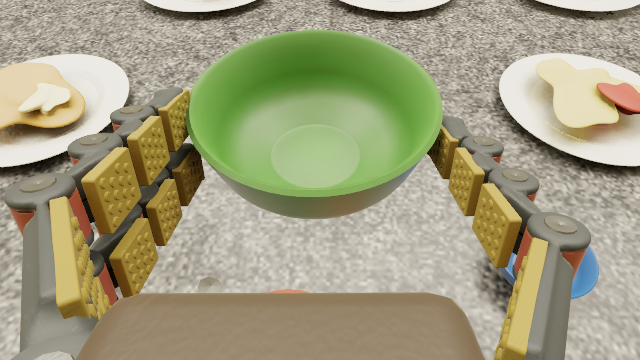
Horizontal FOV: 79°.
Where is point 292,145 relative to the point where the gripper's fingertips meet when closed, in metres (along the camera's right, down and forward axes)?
(-0.011, -0.003, 0.035)

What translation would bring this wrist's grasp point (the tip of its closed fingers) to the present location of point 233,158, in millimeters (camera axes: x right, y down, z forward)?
(-38, 5, 16)

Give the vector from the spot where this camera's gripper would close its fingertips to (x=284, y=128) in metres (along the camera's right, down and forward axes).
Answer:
(-0.016, -0.013, 0.041)

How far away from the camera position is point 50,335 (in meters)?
0.064

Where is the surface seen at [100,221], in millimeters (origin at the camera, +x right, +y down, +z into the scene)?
(-60, 11, 106)

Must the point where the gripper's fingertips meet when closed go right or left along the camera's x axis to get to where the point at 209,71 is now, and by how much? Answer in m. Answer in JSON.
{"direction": "left", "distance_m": 0.048}

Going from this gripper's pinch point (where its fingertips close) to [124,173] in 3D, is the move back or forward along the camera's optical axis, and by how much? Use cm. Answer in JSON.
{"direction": "back", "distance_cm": 5.4}

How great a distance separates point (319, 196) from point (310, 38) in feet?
0.346

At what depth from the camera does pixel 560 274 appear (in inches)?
3.63

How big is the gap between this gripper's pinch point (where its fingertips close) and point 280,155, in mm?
35

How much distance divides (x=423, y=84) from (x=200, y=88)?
0.101 m

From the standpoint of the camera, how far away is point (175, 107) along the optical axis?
0.153 meters

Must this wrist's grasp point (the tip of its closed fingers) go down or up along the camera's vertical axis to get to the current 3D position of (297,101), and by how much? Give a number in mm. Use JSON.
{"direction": "up", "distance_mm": 29}

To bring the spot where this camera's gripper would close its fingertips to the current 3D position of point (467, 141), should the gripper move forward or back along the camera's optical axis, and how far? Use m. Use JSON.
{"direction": "back", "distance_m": 0.020}

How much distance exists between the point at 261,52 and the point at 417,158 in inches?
4.07

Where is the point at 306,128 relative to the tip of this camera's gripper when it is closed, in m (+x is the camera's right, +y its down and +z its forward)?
(-0.004, -0.013, 0.043)

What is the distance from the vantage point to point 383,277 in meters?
0.591

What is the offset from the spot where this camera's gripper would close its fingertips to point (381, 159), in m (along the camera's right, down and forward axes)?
(0.033, 0.005, 0.021)

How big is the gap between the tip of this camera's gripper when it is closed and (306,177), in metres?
0.025

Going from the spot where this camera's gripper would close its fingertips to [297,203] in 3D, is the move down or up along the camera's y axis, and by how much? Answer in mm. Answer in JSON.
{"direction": "down", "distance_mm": 23}
